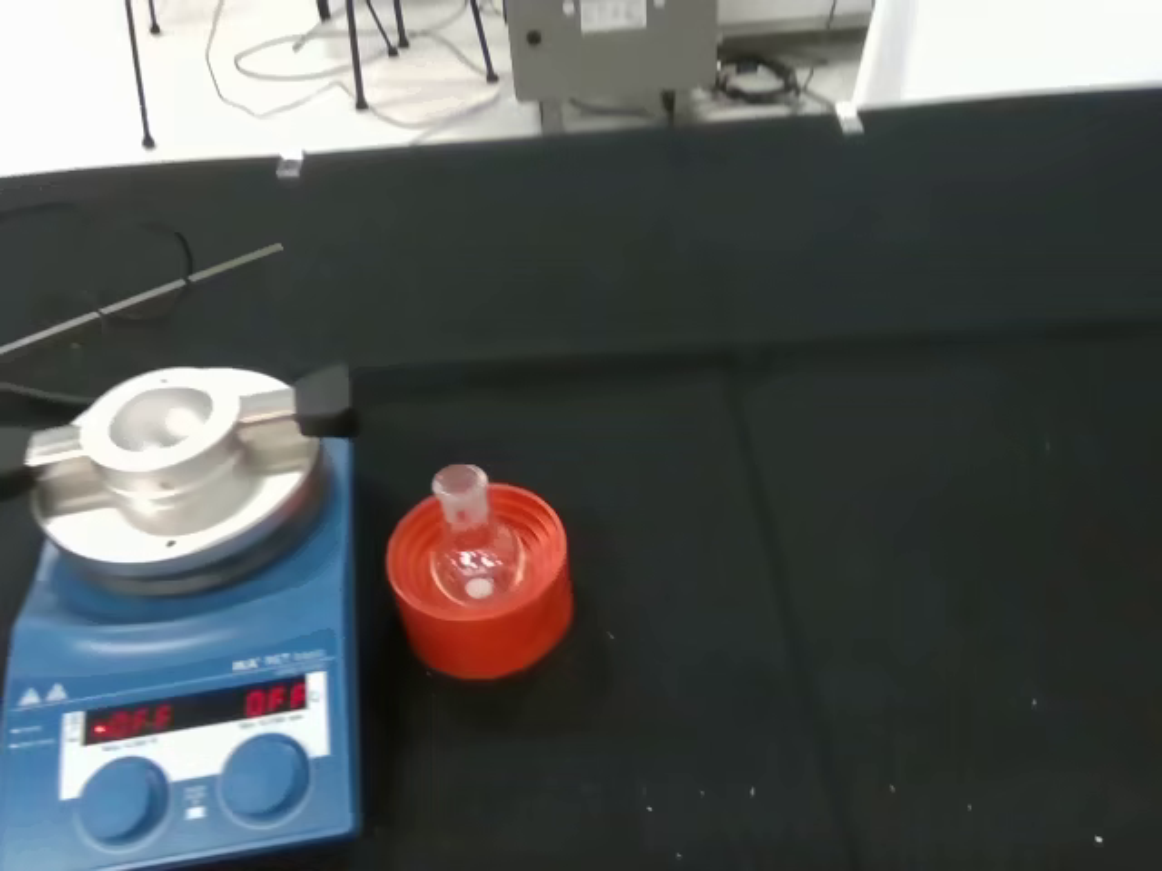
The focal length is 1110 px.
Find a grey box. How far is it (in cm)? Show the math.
Pixel: (574, 46)
Edges: (512, 50), (716, 50)
Size in the image = 716 − 512 = 204 px
Actual size ≈ 41.8 cm
Distance = focal length × actual size / size in the image = 1110 × 41.8 / 204 = 227.4 cm
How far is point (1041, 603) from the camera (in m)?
0.594
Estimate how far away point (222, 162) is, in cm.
98.5
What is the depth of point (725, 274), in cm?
82.7
